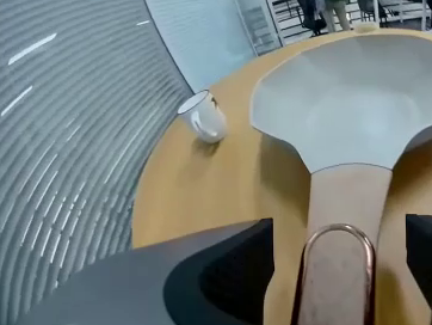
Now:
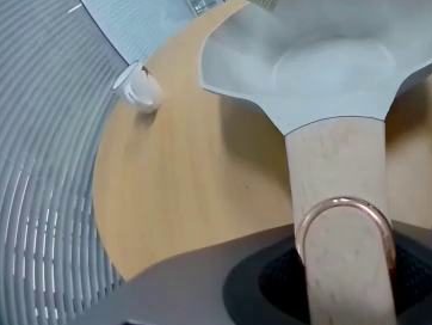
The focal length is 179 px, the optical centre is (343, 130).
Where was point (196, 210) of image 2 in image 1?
hidden
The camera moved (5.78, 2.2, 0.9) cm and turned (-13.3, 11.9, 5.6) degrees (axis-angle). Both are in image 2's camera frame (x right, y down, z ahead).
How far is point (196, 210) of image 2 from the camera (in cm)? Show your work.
Same point in image 1: hidden, so can't triangulate
Estimated depth: about 16.4 cm
